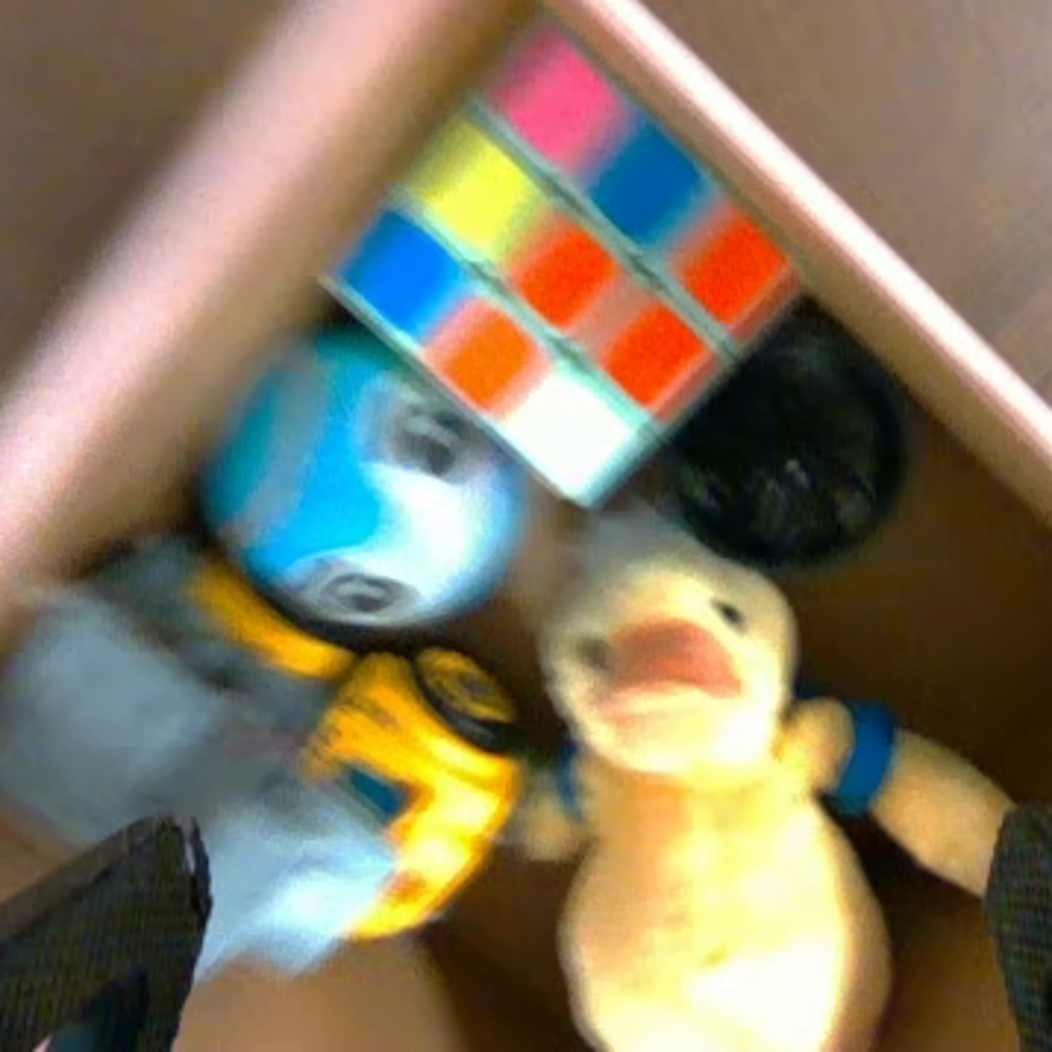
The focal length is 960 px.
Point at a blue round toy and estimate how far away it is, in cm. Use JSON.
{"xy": [359, 489], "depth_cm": 16.9}
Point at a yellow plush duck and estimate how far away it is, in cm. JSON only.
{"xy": [721, 924], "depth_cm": 17.1}
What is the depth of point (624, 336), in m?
0.16
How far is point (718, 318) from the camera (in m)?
0.16
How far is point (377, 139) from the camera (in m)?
0.15
